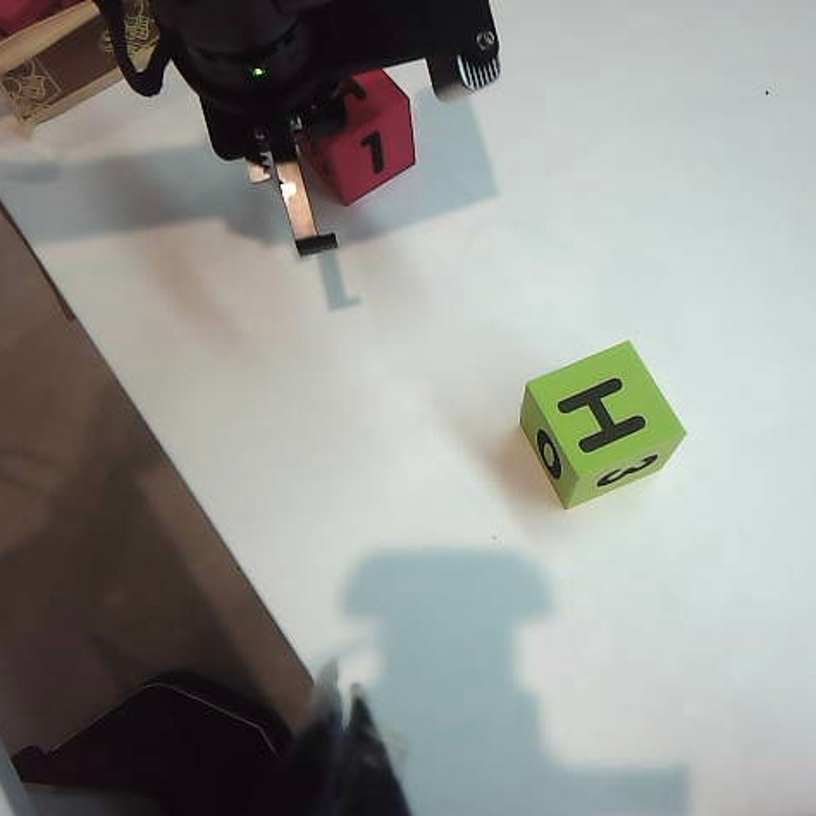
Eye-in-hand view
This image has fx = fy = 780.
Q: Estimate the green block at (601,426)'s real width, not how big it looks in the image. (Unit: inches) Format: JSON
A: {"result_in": 2.5}
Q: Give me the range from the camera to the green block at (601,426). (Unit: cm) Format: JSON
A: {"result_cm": 33.8}
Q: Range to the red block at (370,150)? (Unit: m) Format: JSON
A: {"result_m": 0.427}
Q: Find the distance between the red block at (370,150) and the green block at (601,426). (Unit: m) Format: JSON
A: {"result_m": 0.202}
